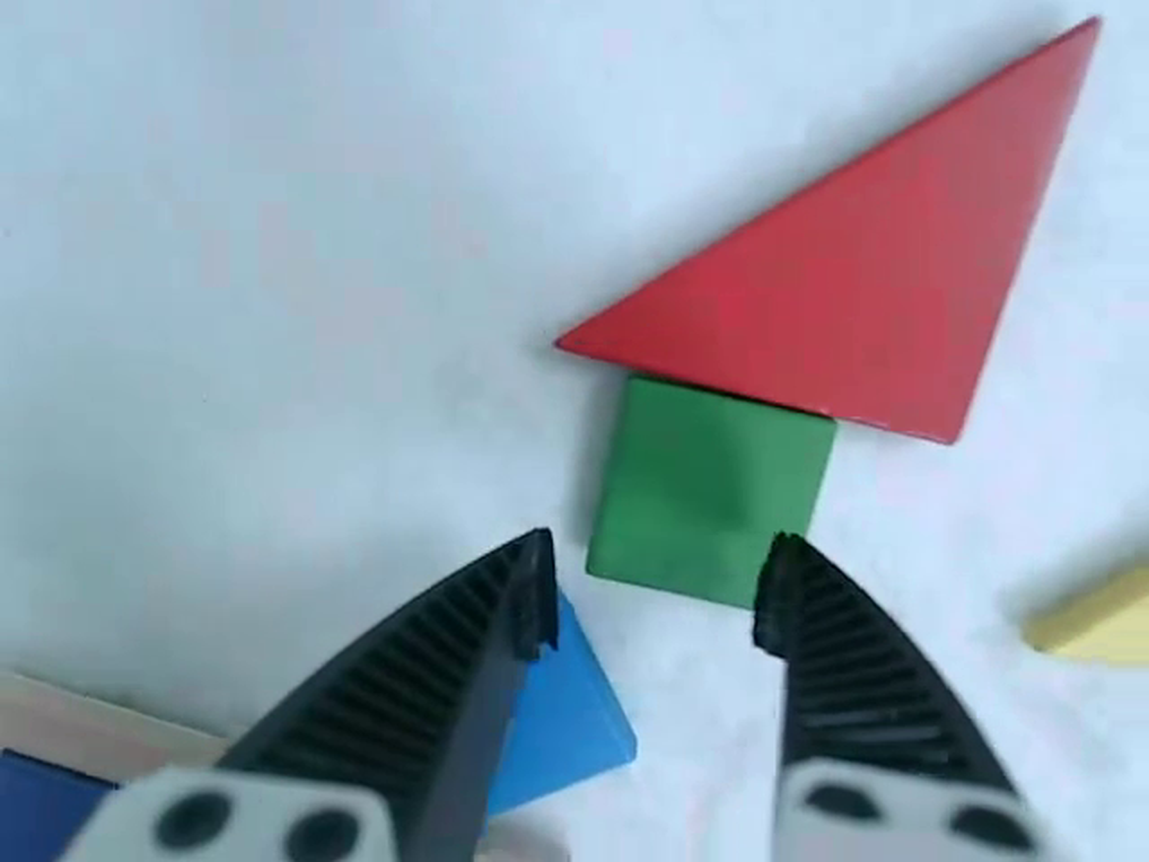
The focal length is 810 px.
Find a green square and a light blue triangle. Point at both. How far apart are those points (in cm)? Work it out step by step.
Green square: at (708, 480), depth: about 14.9 cm
Light blue triangle: at (571, 724), depth: about 15.6 cm
Gap in the image plane: about 5.3 cm
Depth gap = 15.6 - 14.9 = 0.7 cm
Distance = sqrt(gap in the image plane^2 + depth gap^2) = sqrt(5.3^2 + 0.7^2) = 5.3 cm
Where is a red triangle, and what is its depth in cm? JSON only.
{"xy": [864, 307], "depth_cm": 14.2}
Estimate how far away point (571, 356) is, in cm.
15.3
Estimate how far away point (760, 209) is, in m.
0.145
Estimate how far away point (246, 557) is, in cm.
16.6
